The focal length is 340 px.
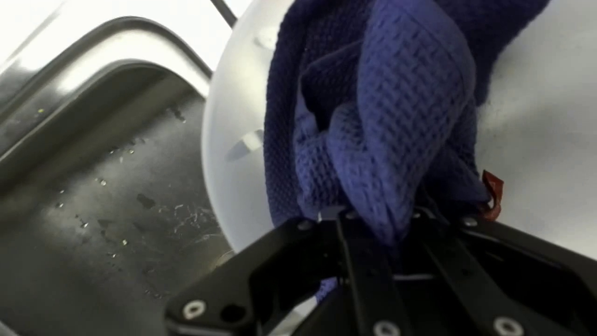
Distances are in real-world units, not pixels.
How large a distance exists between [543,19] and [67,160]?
1.533ft

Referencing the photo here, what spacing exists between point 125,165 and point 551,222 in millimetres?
420

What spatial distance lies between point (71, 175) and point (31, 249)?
0.11m

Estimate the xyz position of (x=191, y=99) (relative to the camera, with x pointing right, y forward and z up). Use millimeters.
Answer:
(-115, 358, 68)

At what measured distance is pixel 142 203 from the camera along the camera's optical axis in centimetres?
43.0

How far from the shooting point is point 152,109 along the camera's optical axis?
1.178ft

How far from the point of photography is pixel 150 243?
0.46 metres

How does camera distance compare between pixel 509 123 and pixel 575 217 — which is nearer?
pixel 509 123

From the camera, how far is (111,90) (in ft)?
0.86

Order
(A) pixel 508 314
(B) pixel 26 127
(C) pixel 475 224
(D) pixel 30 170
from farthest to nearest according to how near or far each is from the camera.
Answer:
(D) pixel 30 170
(B) pixel 26 127
(C) pixel 475 224
(A) pixel 508 314

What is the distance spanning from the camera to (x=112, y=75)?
9.22 inches

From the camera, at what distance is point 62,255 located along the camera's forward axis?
17.92 inches

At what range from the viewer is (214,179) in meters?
0.15

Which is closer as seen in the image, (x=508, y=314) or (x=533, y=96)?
(x=508, y=314)

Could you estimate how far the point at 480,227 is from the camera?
0.373 feet

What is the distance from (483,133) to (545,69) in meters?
0.05

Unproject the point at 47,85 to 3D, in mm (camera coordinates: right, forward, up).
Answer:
(-175, 235, 55)

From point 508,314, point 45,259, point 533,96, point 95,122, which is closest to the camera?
point 508,314

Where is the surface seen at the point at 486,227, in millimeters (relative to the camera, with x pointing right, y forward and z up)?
(61, 113, -21)

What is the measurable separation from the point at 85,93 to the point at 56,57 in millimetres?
29

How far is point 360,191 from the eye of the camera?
0.12 m

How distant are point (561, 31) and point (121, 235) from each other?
49.7 cm

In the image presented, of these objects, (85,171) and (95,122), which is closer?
(95,122)
